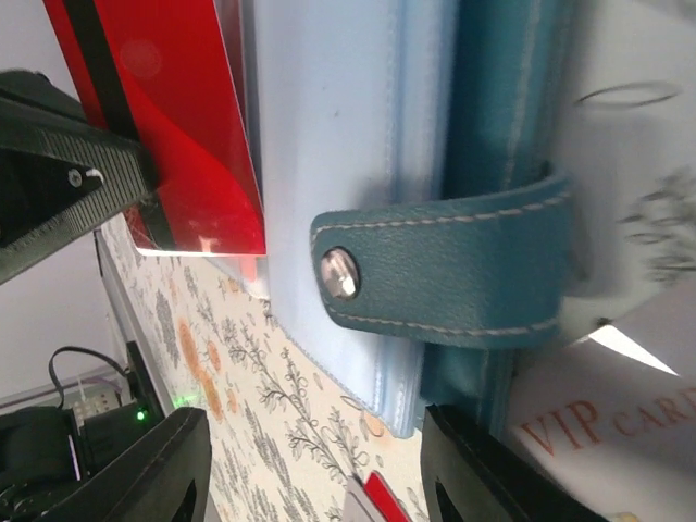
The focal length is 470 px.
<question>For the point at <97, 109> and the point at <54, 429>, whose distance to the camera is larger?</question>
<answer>point at <54, 429></answer>
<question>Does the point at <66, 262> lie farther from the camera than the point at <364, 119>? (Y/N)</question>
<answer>Y</answer>
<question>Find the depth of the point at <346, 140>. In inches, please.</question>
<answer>3.5</answer>
